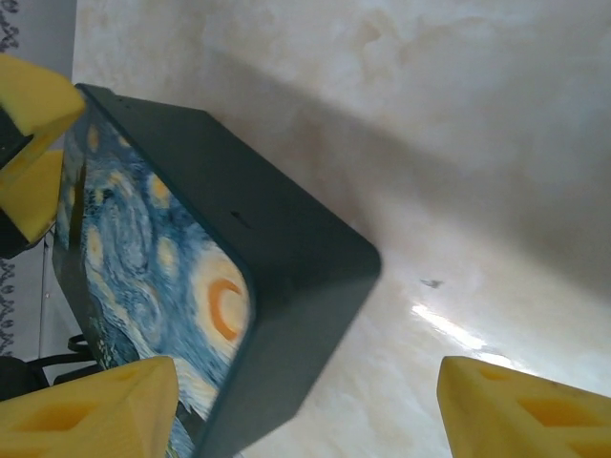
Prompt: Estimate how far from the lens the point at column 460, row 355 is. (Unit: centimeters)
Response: 14.6

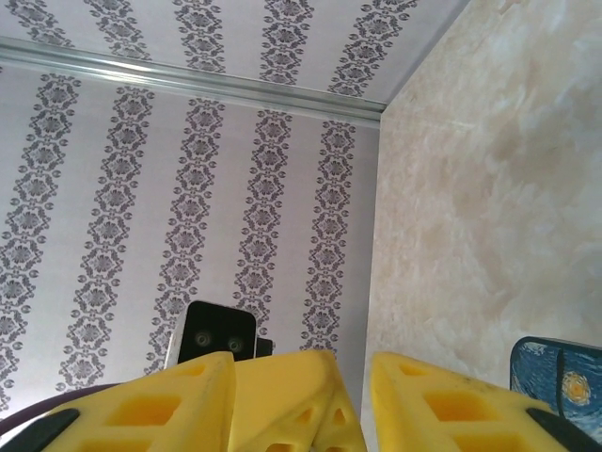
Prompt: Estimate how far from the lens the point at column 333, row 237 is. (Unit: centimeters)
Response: 72.0

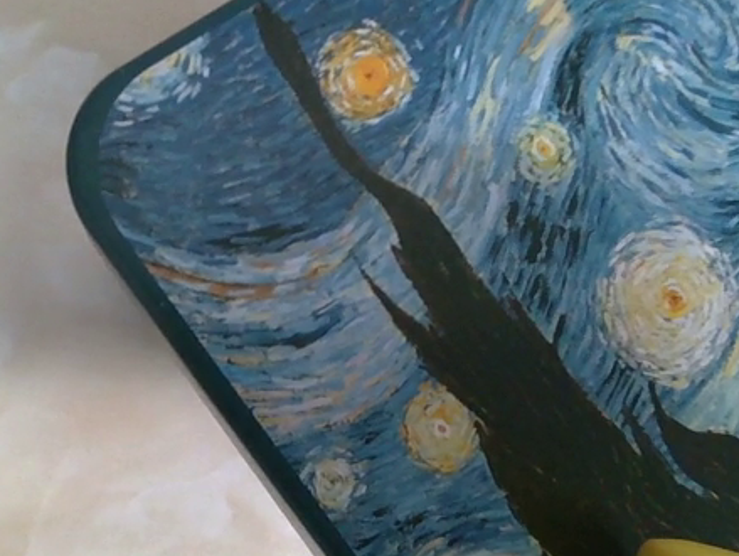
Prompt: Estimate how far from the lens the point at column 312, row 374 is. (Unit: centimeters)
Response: 8.7

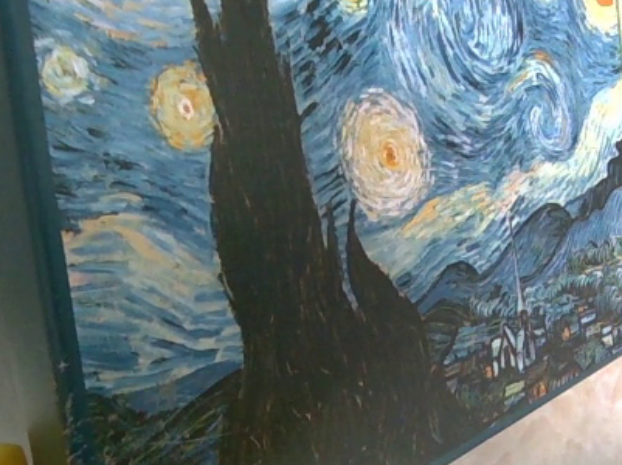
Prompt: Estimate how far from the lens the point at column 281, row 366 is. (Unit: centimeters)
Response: 9.2

